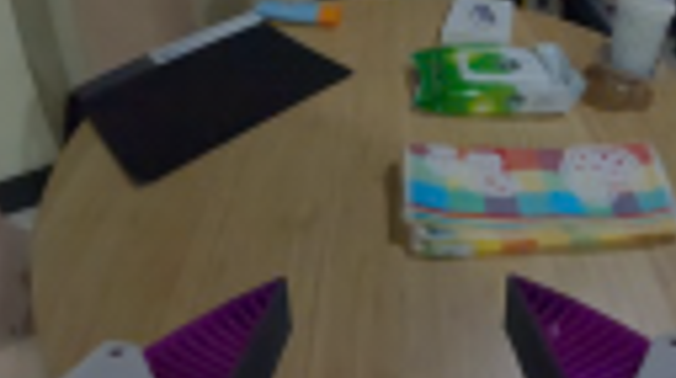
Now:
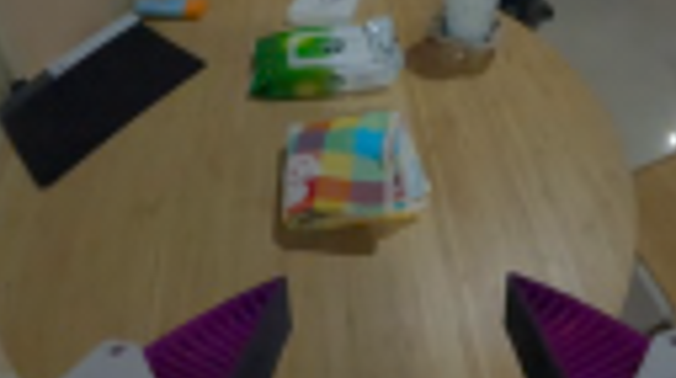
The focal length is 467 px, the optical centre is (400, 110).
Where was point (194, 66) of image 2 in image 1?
[338, 72]
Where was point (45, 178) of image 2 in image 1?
[143, 174]
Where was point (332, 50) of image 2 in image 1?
[508, 68]
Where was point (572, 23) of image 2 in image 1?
hidden
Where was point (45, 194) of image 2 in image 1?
[142, 192]
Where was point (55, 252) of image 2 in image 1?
[158, 264]
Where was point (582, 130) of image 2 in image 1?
out of view
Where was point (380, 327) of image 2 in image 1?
hidden
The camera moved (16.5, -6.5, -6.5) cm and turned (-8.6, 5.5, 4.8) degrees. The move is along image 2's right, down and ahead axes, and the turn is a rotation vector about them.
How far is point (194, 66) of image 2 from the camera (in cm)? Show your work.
Same point in image 1: (338, 72)
Lens distortion: too large to triangulate
Estimated depth ≈ 65.8 cm
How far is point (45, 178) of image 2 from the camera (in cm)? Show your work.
Same point in image 1: (143, 174)
Lens distortion: too large to triangulate
Estimated depth ≈ 47.2 cm
